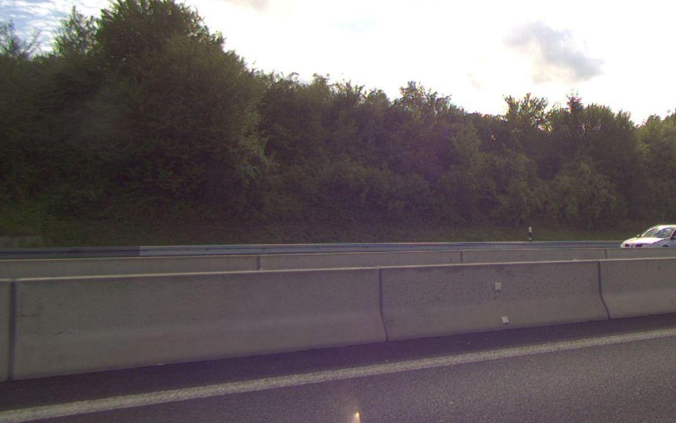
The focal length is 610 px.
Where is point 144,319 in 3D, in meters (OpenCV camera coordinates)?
(-1.79, 0.97, 6.00)

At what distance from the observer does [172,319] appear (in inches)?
240

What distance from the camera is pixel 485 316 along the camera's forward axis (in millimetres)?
7390

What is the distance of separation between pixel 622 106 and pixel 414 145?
1489 cm

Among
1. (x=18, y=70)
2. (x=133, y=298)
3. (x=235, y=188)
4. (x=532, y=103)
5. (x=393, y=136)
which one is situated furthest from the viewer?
(x=532, y=103)

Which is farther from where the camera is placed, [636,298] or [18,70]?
[18,70]

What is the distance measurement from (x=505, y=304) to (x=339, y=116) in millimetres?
26214

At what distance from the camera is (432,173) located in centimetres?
3325

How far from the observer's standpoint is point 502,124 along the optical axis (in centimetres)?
3804

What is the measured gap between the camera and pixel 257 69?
90.6 feet

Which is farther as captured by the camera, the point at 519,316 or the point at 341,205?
the point at 341,205

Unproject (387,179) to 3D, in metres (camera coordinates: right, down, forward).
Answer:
(2.59, -1.59, 31.09)

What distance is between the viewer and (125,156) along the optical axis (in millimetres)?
25805

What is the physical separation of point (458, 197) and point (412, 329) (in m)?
26.4

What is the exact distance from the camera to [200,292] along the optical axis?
620cm

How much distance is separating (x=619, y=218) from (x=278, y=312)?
120ft

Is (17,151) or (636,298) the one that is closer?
(636,298)

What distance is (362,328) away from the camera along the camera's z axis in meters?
6.73

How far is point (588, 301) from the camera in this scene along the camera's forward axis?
8122mm

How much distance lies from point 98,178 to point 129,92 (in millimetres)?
4229

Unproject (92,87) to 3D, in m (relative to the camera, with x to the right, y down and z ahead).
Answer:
(-10.42, -5.13, 27.88)

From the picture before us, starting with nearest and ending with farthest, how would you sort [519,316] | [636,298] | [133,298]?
1. [133,298]
2. [519,316]
3. [636,298]

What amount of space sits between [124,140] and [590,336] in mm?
21801
